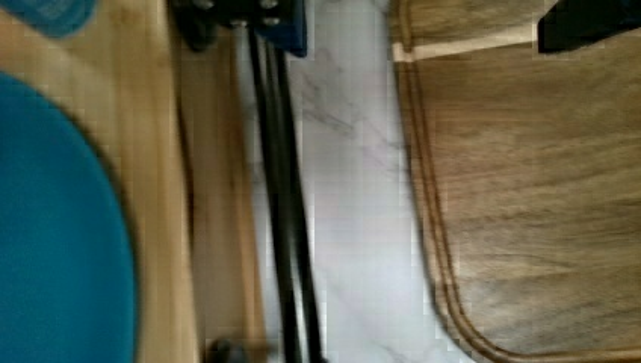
What depth does the camera see the spot at pixel (392, 230) at?
A) 33.4 cm
B) 16.0 cm
C) 145.4 cm
D) 69.7 cm
A
ok so the spot at pixel (626, 88) and the black bar handle at (283, 227), which one is further away from the camera in this shot
A) the black bar handle at (283, 227)
B) the spot at pixel (626, 88)
B
Along the viewing direction, how far away is the spot at pixel (126, 294)?
A) 10.5 cm
B) 68.8 cm
C) 19.6 cm
D) 36.7 cm
C
